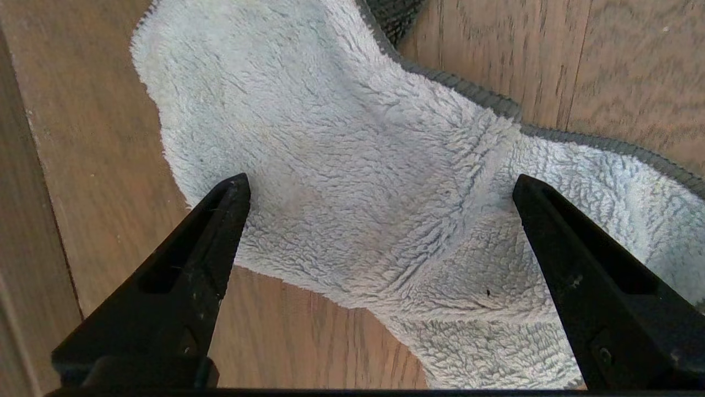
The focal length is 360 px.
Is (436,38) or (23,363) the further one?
(23,363)

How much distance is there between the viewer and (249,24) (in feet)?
0.352

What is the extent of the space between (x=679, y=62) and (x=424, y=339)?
0.405 ft

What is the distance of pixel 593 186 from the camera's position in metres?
0.119

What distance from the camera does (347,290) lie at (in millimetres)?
123

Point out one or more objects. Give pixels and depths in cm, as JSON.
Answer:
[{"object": "cloth", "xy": [358, 181], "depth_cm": 10.7}]

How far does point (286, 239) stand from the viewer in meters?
0.121

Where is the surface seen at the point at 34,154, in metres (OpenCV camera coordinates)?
(-0.160, -0.026, 0.182)

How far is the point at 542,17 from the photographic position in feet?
0.384

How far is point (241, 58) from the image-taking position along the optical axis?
0.363 feet

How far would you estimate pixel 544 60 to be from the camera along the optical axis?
12.1cm

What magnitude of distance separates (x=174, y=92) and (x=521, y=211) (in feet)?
0.393

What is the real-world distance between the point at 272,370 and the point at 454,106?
16.1 cm

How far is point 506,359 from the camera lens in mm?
130

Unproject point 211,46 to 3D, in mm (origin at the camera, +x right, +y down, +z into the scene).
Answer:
(-44, -50, 113)

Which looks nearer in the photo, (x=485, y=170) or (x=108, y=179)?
(x=485, y=170)

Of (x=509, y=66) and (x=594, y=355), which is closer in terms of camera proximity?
(x=594, y=355)

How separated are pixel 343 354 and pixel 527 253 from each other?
0.100 meters
